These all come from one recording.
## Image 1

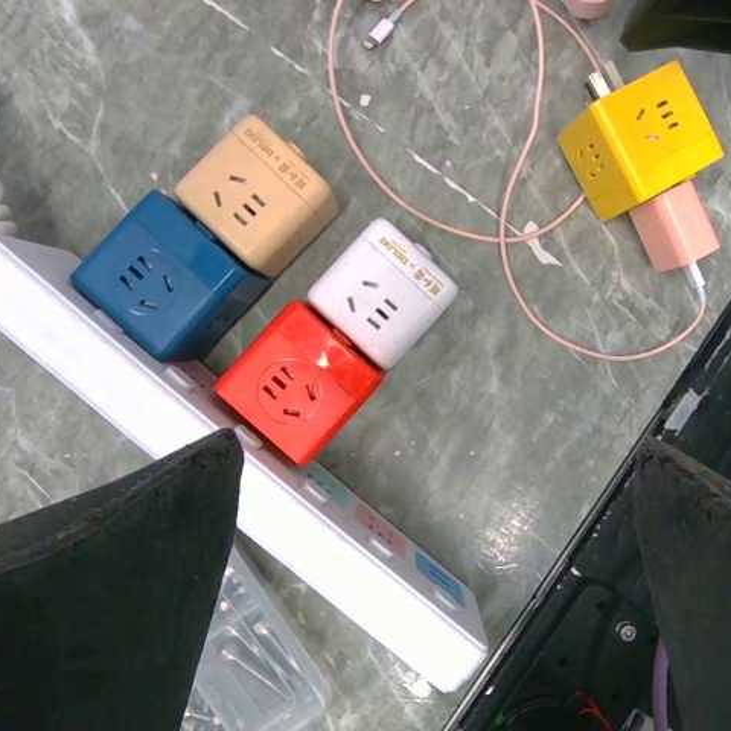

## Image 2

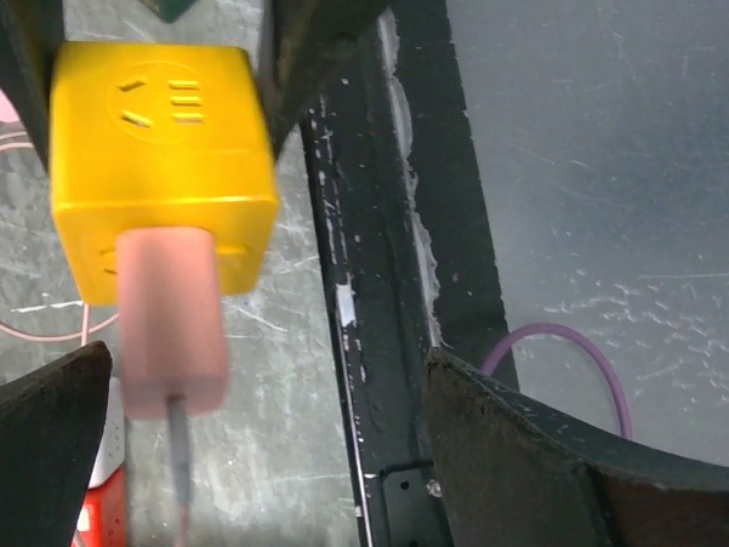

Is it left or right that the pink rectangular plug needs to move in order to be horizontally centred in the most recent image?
right
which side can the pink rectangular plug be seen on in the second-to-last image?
right
